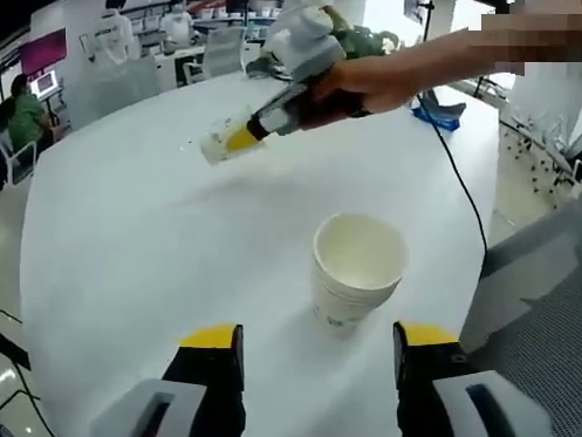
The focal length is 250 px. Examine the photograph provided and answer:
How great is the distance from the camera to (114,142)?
55.4cm

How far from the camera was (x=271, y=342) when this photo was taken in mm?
234

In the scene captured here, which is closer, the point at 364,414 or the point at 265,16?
the point at 364,414

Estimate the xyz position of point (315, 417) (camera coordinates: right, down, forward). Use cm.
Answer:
(1.7, 18.7, 17.7)

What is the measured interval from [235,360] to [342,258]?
0.148m

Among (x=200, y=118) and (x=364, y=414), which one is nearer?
(x=364, y=414)

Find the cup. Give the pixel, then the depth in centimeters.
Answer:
(216, 145), 32.0 centimeters

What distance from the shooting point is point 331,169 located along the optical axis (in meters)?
0.461

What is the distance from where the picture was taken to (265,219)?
0.361 meters

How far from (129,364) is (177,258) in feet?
0.513

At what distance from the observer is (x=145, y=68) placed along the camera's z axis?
0.779 metres

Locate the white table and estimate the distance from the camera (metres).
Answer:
(135,245), 0.314 metres

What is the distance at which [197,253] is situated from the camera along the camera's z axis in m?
0.312

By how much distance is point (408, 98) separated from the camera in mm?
237

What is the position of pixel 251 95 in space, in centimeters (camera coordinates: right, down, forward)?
(-14.9, -43.3, 79.9)

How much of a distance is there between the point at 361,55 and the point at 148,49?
4890 millimetres

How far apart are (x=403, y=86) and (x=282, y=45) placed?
138mm

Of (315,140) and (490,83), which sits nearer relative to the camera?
(315,140)

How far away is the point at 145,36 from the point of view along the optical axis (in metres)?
3.144
